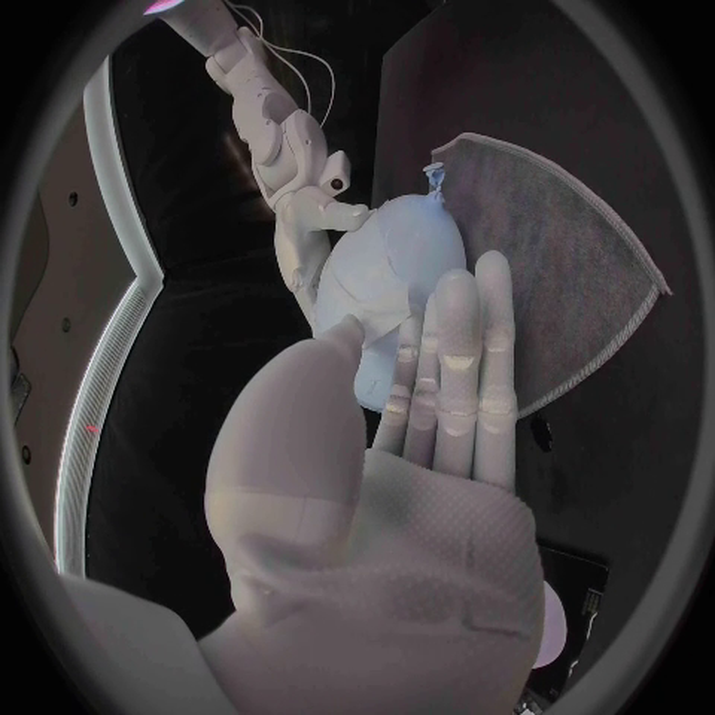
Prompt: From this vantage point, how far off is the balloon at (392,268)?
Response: The camera is 14.0 cm from the balloon at (392,268).

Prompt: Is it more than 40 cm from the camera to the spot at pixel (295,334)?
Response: yep

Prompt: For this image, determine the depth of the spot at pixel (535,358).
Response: Its depth is about 11.7 cm.

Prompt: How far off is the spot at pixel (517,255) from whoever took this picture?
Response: The camera is 12.6 cm from the spot at pixel (517,255).

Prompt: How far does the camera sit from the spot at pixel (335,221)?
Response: Maybe 18.7 cm.

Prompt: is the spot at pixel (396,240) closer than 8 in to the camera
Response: yep

